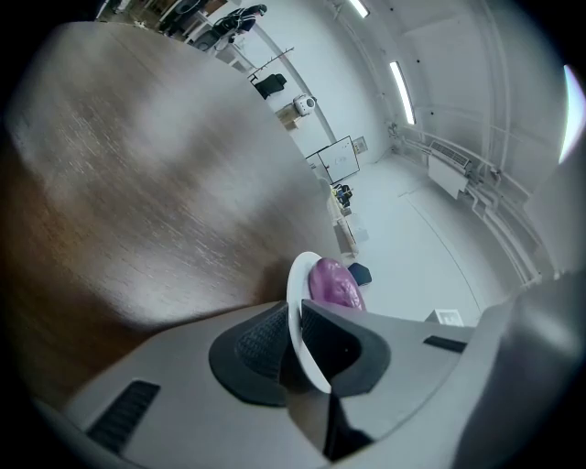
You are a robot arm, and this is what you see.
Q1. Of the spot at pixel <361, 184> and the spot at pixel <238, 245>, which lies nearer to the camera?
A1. the spot at pixel <238, 245>

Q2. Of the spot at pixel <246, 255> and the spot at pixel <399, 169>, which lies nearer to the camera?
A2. the spot at pixel <246, 255>

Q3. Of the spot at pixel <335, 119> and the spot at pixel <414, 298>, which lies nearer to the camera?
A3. the spot at pixel <414, 298>

